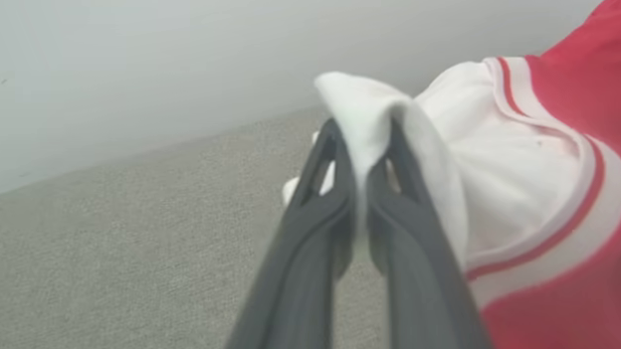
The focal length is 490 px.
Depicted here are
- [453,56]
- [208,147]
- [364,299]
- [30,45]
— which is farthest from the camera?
[453,56]

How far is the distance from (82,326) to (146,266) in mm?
53

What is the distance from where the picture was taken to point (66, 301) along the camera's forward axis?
1.221 ft

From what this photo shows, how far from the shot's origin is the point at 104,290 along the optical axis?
371 mm

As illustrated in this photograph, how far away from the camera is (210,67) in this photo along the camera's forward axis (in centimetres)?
66.7

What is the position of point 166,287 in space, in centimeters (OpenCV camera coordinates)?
(-9.5, 7.5, 35.9)

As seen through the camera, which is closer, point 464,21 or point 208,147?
point 208,147

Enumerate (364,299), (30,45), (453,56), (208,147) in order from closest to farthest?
(364,299), (208,147), (30,45), (453,56)

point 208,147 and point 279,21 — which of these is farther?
point 279,21

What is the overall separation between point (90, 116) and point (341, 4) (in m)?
0.369

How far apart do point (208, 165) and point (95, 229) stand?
103mm

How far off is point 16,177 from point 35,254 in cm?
36.1

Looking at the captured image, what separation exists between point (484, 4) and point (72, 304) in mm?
608

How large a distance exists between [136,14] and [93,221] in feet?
0.961

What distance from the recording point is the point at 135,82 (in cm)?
66.6

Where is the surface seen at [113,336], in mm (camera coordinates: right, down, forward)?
(-120, 99, 338)

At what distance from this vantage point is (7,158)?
2.330 feet

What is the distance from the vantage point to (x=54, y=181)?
1.735 ft

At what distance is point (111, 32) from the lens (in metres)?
0.622

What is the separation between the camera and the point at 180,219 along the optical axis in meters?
0.414

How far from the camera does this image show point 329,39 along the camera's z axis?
66.4cm

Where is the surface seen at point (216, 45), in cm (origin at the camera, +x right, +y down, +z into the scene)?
(-12.4, -17.1, 64.8)
